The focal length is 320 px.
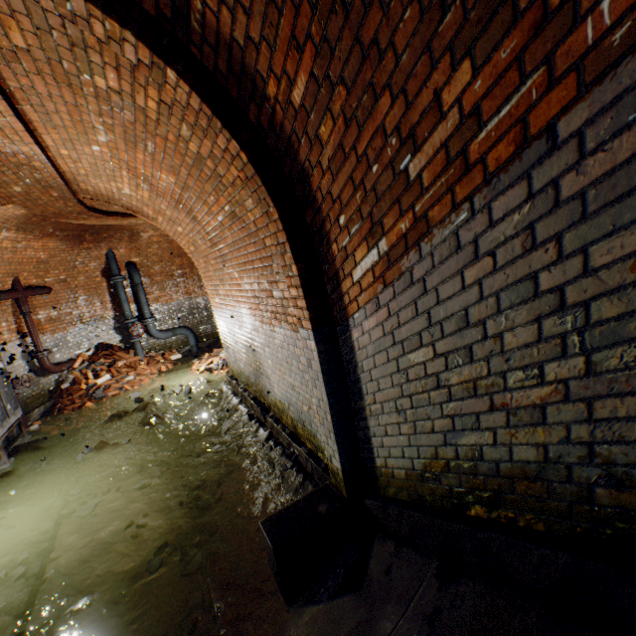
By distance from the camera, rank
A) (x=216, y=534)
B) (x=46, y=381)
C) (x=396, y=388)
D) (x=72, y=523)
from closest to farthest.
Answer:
(x=396, y=388), (x=216, y=534), (x=72, y=523), (x=46, y=381)

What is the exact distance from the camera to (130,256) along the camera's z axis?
9.87 meters

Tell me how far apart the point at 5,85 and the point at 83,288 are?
785cm

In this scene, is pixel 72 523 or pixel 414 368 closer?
pixel 414 368

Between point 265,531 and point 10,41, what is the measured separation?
4.03 meters

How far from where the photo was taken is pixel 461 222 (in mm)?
1414

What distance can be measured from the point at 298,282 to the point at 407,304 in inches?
36.4

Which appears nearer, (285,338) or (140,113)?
(140,113)

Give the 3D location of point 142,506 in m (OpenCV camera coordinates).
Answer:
(-2.51, 2.70, 4.56)

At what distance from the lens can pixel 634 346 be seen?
3.36 ft

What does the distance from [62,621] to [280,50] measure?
520cm

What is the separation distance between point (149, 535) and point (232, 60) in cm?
503

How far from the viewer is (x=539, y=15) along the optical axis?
3.24 ft

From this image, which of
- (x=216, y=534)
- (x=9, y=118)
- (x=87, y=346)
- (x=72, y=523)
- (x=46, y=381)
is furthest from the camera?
(x=87, y=346)

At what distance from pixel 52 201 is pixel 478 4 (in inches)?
268

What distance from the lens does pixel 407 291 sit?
1.81 m

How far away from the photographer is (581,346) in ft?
3.77

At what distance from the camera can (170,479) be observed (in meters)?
5.06

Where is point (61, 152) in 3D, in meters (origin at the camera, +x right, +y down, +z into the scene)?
(-3.18, -2.05, 3.94)

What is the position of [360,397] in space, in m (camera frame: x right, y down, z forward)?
(0.34, 0.64, 2.59)

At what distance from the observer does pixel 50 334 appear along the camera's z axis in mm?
8359

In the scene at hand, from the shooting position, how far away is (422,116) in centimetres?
140

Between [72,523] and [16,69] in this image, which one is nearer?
[16,69]
